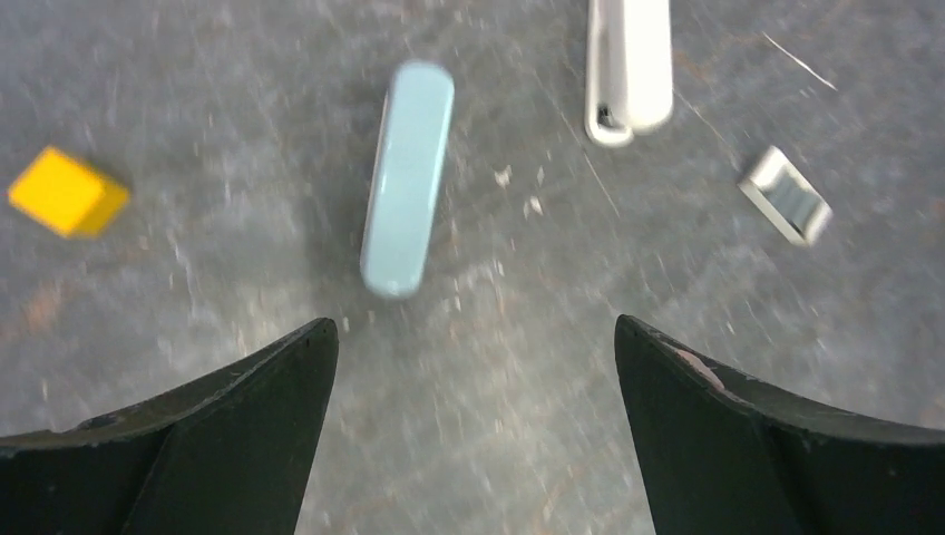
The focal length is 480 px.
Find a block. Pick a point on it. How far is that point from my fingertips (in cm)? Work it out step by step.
Where the fingertips would meet: pixel (473, 329), depth ≈ 14.9 cm
Block: pixel (64, 194), depth ≈ 19.7 cm
Forward = object depth − fingertip depth = 19.7 − 14.9 = 4.8 cm
Right of the fingertips ≈ -17.0 cm
Down from the fingertips ≈ -4.9 cm
Total distance = √(forward² + right² + down²) = √(4.8² + (-17.0)² + (-4.9)²) = 18.3 cm
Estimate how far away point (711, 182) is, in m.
0.311
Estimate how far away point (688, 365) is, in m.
0.102
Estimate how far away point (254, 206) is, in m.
0.240
